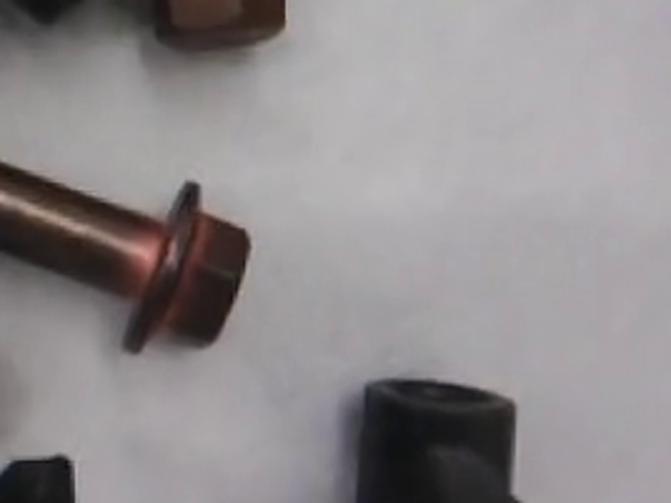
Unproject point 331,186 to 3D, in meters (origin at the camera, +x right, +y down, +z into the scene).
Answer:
(0.000, -0.008, 0.153)

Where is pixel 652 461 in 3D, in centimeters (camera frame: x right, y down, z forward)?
(4.1, 2.7, 16.9)

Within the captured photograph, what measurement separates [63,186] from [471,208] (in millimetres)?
53

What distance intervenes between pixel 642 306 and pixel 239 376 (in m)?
0.054

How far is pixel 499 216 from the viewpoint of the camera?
0.160m

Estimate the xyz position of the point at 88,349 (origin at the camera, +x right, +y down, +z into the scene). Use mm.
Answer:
(-30, 12, 147)

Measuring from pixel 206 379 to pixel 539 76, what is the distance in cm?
5.7

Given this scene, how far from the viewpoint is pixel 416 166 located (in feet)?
0.512

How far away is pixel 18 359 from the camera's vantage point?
0.145 m

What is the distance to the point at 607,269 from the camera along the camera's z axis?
0.540 ft

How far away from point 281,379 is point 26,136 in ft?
0.142

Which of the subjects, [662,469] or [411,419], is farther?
[662,469]

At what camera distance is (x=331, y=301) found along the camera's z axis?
15.5 cm

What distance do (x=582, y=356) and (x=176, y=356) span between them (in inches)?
2.09

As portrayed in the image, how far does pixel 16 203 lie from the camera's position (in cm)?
13.2

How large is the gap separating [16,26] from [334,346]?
0.055 metres

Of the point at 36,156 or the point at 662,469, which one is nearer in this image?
the point at 36,156

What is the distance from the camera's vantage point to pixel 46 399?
0.146 metres

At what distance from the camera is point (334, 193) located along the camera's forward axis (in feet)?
0.504

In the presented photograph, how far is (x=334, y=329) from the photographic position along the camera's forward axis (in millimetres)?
155
